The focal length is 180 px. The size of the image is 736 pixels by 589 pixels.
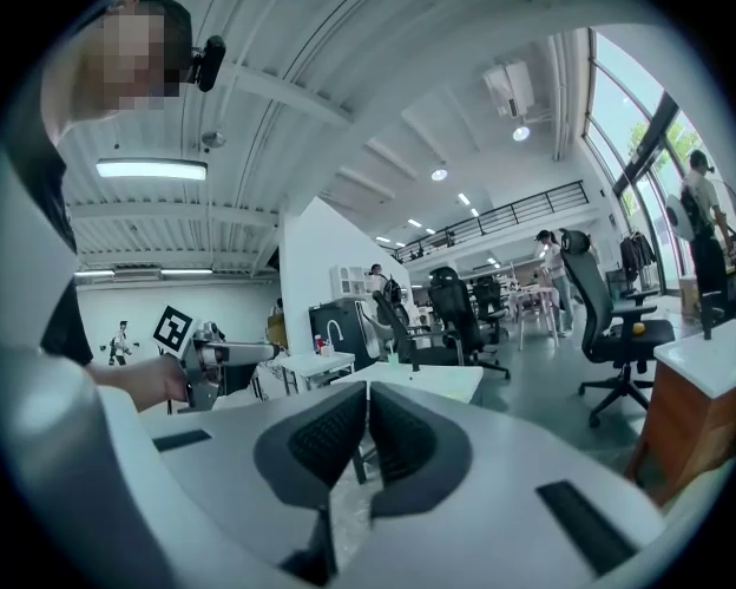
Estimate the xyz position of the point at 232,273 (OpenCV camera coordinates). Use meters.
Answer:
(-3.494, -0.539, 3.952)

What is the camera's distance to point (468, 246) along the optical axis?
539.4cm

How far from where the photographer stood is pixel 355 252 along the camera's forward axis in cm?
396.6

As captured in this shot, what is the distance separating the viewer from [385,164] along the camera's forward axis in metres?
5.57

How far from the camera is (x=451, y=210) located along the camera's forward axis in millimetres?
6906

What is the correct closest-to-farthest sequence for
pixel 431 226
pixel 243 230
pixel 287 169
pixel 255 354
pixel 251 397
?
pixel 255 354, pixel 287 169, pixel 251 397, pixel 243 230, pixel 431 226

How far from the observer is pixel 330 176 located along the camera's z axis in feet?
5.50

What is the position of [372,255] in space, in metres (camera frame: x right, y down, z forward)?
(0.101, -0.969, 4.331)

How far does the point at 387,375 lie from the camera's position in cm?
95.2

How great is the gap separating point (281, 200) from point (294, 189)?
0.41m

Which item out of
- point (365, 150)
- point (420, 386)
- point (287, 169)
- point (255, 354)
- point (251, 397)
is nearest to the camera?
point (255, 354)

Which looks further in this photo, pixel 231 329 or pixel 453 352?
pixel 231 329

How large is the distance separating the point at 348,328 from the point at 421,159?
667.2cm

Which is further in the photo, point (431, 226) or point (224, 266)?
point (431, 226)

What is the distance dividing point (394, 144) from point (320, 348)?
250.20 inches

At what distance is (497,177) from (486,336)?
253.93 inches

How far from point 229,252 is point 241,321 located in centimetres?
169.4

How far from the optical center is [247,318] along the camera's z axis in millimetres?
3944

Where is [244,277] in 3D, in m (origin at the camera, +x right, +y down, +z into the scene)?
(-3.210, -0.422, 4.092)

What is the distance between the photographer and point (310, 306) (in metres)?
2.35

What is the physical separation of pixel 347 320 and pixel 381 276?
118.6 cm

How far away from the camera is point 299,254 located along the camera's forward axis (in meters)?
2.28

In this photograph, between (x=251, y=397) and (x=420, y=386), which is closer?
(x=420, y=386)
